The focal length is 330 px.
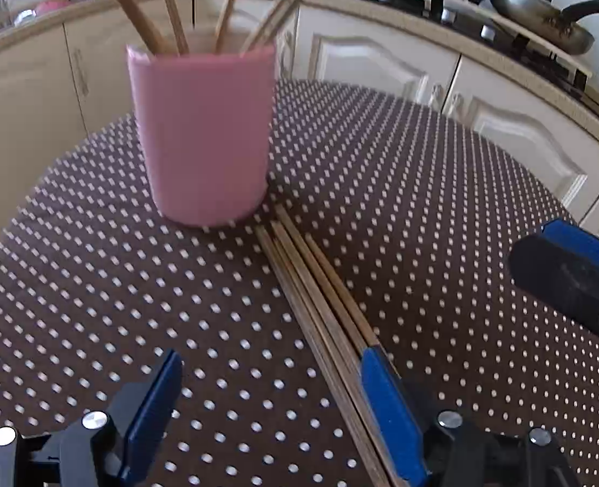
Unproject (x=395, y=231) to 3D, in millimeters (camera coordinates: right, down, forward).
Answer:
(68, -9, 229)

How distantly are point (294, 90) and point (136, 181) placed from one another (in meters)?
0.225

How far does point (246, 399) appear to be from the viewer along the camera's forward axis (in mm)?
142

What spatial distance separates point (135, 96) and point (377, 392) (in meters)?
0.192

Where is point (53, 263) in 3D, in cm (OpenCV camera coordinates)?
(-15.6, 1.0, 17.1)

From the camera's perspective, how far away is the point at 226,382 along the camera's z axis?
0.480 feet

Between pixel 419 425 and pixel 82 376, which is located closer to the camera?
pixel 419 425

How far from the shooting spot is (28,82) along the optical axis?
0.546m

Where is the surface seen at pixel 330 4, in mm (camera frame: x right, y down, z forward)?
(84, -559, 634)

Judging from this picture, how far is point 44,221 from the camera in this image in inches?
7.53

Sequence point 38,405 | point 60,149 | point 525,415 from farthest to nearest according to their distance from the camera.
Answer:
point 60,149, point 525,415, point 38,405

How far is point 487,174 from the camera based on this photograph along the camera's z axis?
314 millimetres

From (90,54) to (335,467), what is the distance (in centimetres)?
98.6

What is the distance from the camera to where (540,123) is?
1.704ft

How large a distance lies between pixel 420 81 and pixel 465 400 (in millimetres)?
688

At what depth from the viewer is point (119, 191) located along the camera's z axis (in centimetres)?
21.9

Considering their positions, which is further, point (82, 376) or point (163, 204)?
point (163, 204)

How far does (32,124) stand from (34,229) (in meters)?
0.722

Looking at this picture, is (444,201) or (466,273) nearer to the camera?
(466,273)

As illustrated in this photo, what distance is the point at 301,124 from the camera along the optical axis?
311mm

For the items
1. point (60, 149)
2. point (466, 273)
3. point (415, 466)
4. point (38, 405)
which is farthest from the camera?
point (60, 149)

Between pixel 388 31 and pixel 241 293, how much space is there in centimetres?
69.7

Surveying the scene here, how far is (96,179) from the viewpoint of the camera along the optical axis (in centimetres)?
22.5
